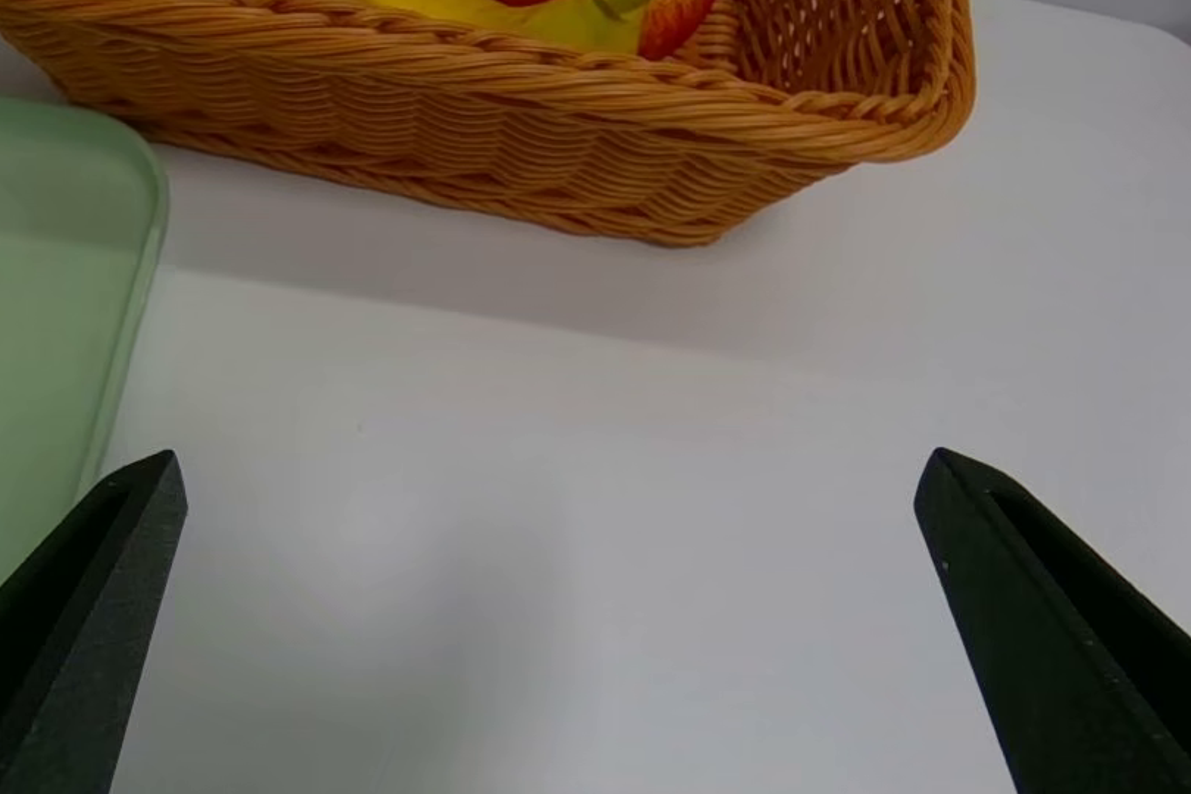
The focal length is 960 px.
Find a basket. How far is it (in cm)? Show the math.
Location: (447, 113)
Edge pixels: (116, 116), (965, 116)
Apparent size = 965 - 116 = 849 px
Physical size ≈ 24.7 cm
Distance from the camera = focal length × physical size / apparent size = 960 × 24.7 / 849 = 27.9 cm
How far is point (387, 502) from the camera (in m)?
0.274
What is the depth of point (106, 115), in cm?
30.0
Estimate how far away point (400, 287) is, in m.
0.304
